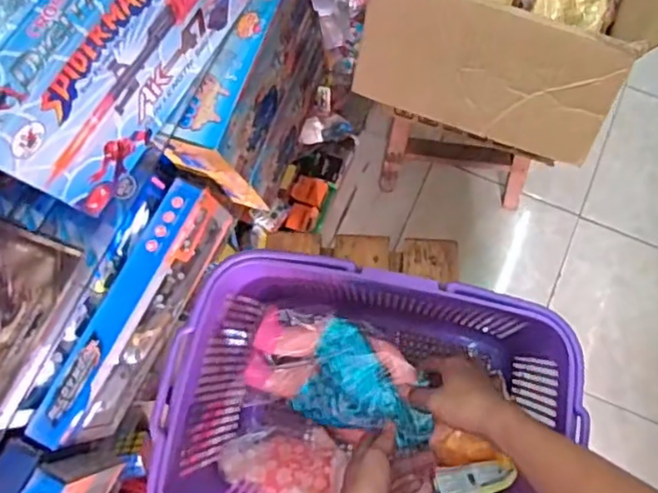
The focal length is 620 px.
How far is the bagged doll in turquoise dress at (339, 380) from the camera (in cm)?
74.3
